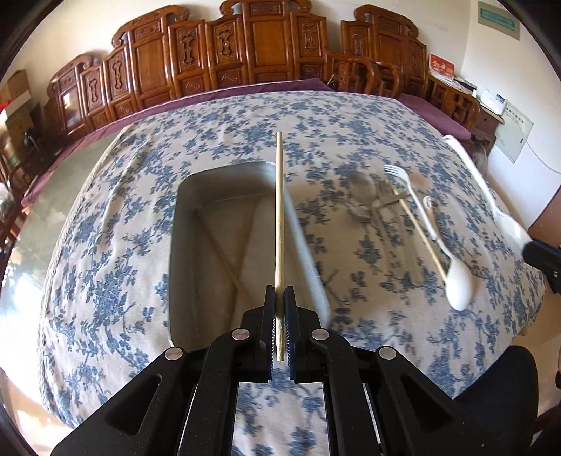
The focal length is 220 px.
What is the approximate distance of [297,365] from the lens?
0.067 meters

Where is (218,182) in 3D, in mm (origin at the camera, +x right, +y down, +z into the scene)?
(-77, -70, 257)

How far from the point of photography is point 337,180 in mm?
307

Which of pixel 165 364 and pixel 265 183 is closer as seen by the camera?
pixel 165 364

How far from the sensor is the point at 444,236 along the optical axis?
246mm

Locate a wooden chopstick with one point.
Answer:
[279, 210]

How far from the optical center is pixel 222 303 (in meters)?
0.202

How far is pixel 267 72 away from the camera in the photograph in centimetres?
96.0

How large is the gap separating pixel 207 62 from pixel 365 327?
1.355 m

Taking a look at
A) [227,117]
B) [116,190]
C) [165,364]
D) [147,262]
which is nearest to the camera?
[165,364]

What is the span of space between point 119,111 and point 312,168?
139.4 cm

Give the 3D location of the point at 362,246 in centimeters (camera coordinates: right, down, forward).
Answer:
(9.6, 0.9, 24.0)

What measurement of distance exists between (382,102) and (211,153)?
588mm

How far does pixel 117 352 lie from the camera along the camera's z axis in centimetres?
16.2

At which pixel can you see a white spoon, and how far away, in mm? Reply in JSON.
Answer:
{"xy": [456, 274], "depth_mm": 191}

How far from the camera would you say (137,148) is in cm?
40.3

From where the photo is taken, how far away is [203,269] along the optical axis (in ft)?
0.730

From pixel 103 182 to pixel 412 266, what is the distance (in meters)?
0.564

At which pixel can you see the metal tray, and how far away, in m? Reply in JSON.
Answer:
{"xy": [182, 217], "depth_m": 0.221}

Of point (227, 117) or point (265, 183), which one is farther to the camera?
point (227, 117)
